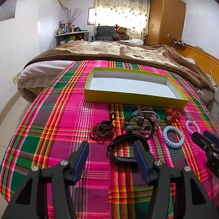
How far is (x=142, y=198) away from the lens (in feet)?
0.316

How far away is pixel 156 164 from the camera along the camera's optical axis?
0.228 ft

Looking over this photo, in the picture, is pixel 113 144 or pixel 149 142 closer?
pixel 113 144

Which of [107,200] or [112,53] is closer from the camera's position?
[107,200]

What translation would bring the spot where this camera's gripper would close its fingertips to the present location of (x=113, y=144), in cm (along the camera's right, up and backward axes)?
(0.5, -0.9, -1.9)

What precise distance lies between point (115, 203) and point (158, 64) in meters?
0.735

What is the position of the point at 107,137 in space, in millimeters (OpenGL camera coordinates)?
(-3, -48, -172)

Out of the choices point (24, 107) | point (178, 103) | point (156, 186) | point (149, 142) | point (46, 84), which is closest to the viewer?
point (156, 186)

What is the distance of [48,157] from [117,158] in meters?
0.108

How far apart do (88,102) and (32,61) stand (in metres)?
0.706

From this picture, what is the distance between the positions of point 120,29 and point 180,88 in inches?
97.11

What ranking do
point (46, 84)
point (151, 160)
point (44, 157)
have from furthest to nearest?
point (46, 84), point (44, 157), point (151, 160)

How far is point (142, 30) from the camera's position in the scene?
1.962m

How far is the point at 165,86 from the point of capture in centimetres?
34.2

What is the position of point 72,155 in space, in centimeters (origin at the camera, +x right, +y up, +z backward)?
(-3.4, -4.2, -8.3)

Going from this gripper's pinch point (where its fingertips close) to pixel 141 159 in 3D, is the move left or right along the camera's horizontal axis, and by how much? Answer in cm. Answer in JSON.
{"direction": "right", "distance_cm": 2.8}

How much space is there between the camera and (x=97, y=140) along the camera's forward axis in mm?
167

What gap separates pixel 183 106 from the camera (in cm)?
24.3

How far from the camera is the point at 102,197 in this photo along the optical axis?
3.85 inches

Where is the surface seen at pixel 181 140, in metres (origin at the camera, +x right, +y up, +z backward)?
(0.146, -0.060, -0.165)

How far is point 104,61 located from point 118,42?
4.870 ft

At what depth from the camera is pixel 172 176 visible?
57mm

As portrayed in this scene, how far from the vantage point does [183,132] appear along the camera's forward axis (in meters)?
0.188

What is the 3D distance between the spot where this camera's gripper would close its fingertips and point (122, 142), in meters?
0.044

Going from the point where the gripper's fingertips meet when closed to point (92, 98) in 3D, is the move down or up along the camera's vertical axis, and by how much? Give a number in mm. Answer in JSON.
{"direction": "up", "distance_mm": 68}

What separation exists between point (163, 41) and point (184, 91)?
75.78 inches
